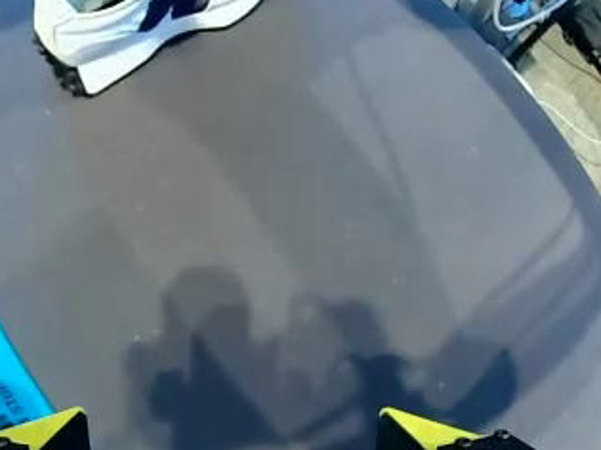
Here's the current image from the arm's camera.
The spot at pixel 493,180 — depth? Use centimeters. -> about 40.4 cm
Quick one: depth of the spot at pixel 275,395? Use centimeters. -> about 31.0 cm
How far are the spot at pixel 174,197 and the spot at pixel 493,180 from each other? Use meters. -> about 0.327 m
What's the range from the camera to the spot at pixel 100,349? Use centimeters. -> about 29.1 cm
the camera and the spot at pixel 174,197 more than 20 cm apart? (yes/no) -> yes
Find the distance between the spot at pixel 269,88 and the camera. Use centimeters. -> about 38.0 cm
